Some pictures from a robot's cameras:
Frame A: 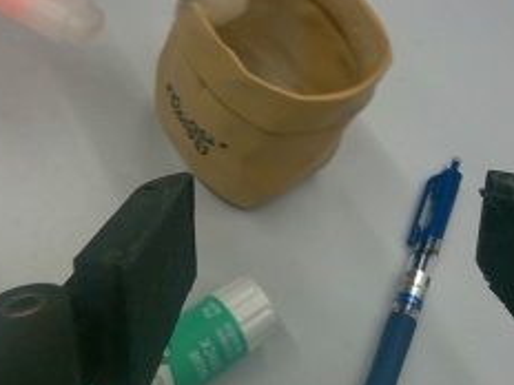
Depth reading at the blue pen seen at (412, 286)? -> About 199 mm
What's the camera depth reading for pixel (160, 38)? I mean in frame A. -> About 247 mm
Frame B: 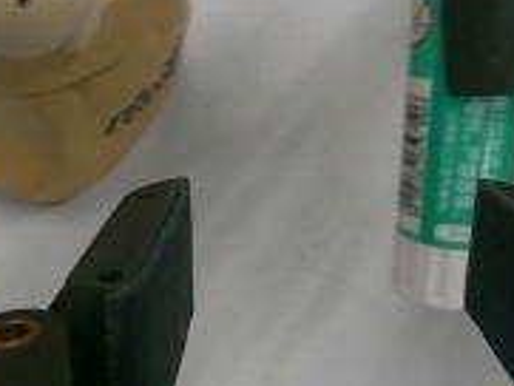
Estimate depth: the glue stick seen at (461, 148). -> About 121 mm
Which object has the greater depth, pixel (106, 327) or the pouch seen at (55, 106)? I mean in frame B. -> The pouch seen at (55, 106)
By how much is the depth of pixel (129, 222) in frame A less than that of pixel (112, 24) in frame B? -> 45 mm
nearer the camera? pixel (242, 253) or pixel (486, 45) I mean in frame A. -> Pixel (242, 253)
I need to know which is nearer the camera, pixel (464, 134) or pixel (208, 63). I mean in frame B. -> Pixel (464, 134)
